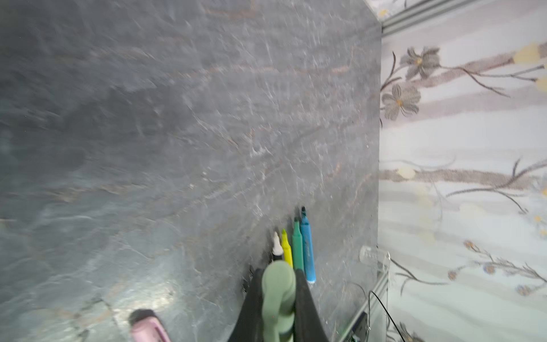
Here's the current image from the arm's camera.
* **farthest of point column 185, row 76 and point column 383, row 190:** point column 383, row 190
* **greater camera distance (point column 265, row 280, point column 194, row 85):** point column 194, row 85
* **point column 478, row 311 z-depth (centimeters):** 52
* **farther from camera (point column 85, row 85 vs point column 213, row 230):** point column 213, row 230
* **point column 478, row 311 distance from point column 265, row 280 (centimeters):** 77
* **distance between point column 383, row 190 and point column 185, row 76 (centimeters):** 66
